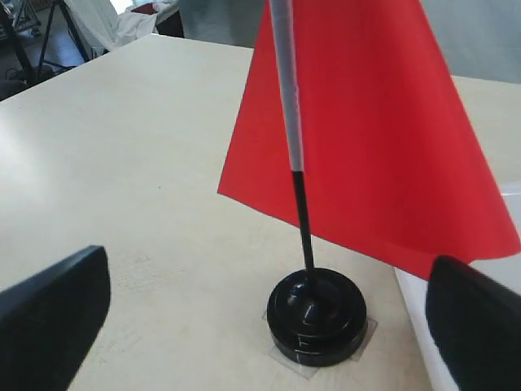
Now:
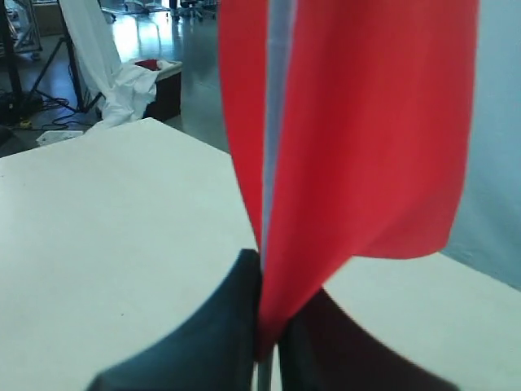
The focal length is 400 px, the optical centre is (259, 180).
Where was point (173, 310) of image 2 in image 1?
[206, 177]
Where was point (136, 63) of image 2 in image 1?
[132, 11]
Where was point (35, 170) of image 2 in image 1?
[49, 98]
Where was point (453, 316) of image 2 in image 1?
[498, 126]
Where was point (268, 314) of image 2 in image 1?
on the gripper
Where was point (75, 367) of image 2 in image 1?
[122, 235]
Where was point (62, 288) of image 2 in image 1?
[96, 181]
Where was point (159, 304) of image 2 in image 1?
[191, 175]
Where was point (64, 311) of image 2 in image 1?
[103, 197]
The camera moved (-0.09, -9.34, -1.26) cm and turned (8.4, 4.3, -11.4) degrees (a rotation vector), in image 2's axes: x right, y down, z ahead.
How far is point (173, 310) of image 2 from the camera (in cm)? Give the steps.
Same point in image 1: (206, 177)
Lens distortion: small
Corrected for the turn = (206, 177) rotated by (-8.4, -4.3, 11.4) degrees = (170, 222)
Disparity in y = 222 - 310 = -88 px
Pixels from centre = 222 - 180 = 42 px
Depth = (focal length × move down - pixels from centre × move ahead) / disparity = (400 × (-9.34) - 42 × (-1.26)) / (-88) = (-3736 - (-52.92)) / (-88) = -3683.08 / (-88) = 41.9 cm
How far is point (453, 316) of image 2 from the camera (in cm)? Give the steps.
Same point in image 1: (498, 126)
Lens distortion: small
Corrected for the turn = (498, 126) rotated by (-8.4, -4.3, 11.4) degrees = (459, 229)
Disparity in y = 229 - 316 = -87 px
Pixels from centre = 229 - 180 = 49 px
Depth = (focal length × move down - pixels from centre × move ahead) / disparity = (400 × (-9.34) - 49 × (-1.26)) / (-87) = (-3736 - (-61.74)) / (-87) = -3674.26 / (-87) = 42.2 cm
